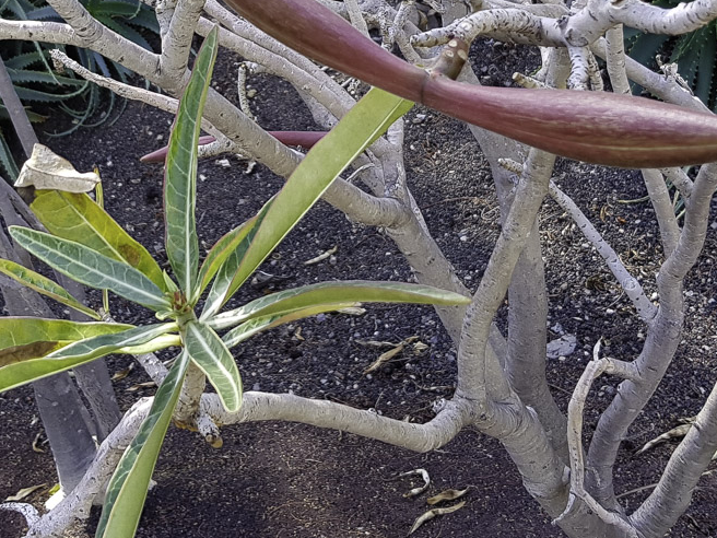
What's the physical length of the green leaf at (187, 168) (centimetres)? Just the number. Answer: 10.0
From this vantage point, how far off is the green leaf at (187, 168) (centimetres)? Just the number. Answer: 50.8
